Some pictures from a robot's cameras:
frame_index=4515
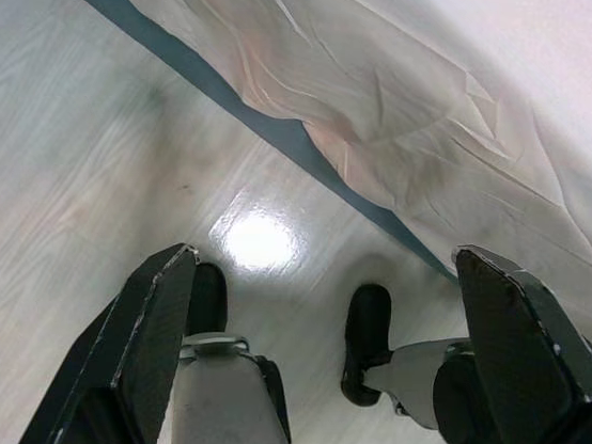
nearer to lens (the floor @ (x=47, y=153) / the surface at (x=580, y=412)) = The surface at (x=580, y=412)
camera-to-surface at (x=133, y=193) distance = 64 cm
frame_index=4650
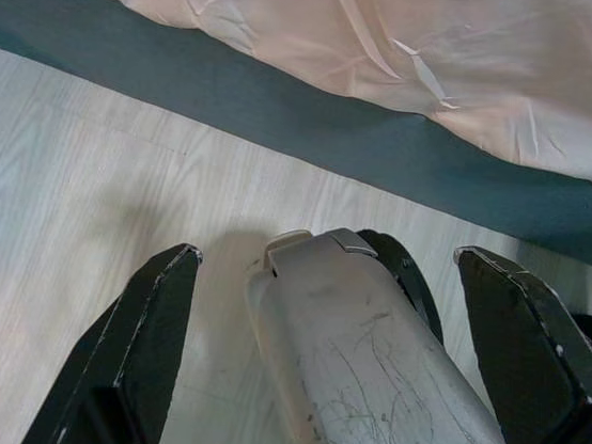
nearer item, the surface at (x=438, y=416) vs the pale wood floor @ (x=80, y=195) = The surface at (x=438, y=416)
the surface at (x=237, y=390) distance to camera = 50 cm
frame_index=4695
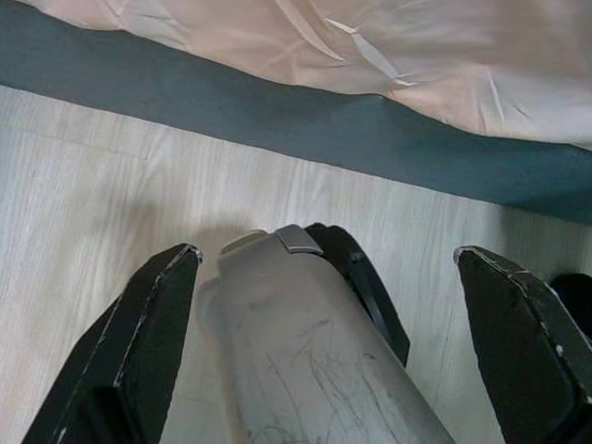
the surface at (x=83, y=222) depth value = 50 cm
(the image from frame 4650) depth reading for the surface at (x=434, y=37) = 23 cm
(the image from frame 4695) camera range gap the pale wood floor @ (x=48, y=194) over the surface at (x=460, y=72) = 27 cm
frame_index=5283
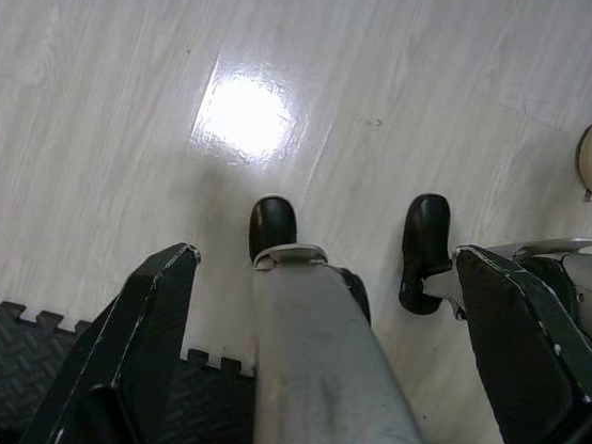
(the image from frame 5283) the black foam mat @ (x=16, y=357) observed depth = 61 cm
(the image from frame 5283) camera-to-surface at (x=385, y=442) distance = 14 cm
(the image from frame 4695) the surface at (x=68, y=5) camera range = 26 cm
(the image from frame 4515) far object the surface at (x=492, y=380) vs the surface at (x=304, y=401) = The surface at (x=304, y=401)
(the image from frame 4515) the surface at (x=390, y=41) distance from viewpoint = 25 cm
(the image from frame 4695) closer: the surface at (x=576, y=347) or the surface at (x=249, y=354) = The surface at (x=576, y=347)
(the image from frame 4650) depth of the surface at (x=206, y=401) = 50 cm
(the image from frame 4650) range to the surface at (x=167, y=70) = 41 cm
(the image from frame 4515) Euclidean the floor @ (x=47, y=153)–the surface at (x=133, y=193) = 14 cm
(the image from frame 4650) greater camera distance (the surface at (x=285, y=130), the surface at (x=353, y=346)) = The surface at (x=285, y=130)
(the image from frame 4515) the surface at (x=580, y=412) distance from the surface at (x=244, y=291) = 62 cm
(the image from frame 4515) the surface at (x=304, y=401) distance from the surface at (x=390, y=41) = 57 cm
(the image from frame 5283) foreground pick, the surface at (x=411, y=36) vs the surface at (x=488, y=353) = The surface at (x=488, y=353)
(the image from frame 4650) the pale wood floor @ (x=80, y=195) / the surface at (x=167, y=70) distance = 20 cm
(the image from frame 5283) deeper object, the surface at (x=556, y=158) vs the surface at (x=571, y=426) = The surface at (x=556, y=158)
